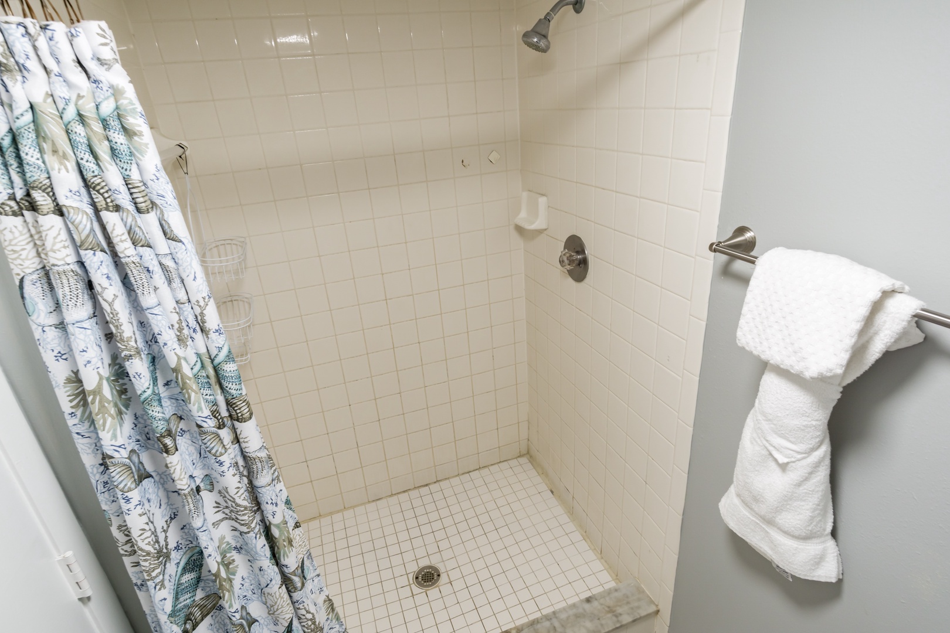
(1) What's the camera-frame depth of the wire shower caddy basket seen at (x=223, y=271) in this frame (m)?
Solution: 1.604m
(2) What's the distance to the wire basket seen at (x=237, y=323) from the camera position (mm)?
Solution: 1613mm
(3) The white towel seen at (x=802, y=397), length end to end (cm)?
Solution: 47.0cm
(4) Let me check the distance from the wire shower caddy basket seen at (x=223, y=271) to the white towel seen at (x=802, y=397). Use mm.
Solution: 1369mm
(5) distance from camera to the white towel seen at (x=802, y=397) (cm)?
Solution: 90.6cm
